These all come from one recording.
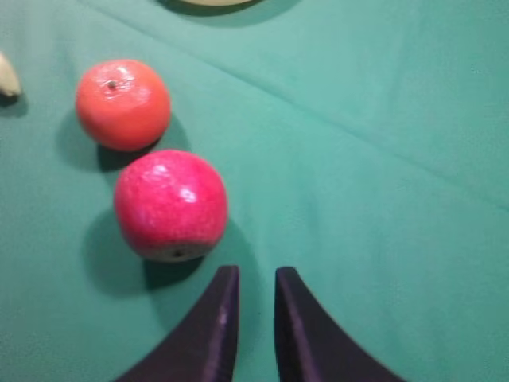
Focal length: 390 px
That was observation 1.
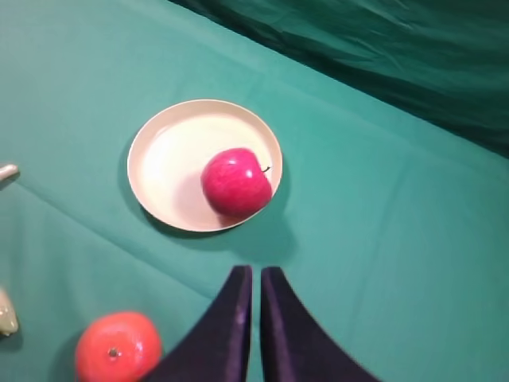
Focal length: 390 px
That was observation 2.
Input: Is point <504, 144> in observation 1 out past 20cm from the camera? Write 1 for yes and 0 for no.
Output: 1
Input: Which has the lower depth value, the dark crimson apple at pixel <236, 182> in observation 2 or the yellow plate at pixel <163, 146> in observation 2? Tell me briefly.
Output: The dark crimson apple.
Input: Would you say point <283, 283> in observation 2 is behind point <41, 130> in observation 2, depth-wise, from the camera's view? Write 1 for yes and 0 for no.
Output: 0
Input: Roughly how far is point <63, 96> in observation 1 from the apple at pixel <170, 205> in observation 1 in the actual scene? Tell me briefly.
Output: About 20.0cm.
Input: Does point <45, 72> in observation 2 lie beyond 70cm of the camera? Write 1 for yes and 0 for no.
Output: 0
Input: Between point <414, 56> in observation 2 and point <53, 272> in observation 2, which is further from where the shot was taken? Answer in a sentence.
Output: It's point <414, 56> in observation 2.
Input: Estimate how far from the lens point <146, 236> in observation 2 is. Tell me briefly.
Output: Roughly 44.5cm from the viewpoint.
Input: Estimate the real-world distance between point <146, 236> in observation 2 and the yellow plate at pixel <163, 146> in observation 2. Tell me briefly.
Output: Roughly 11.8cm in a straight line.
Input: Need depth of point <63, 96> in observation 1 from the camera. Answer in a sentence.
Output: Its depth is about 37.0cm.
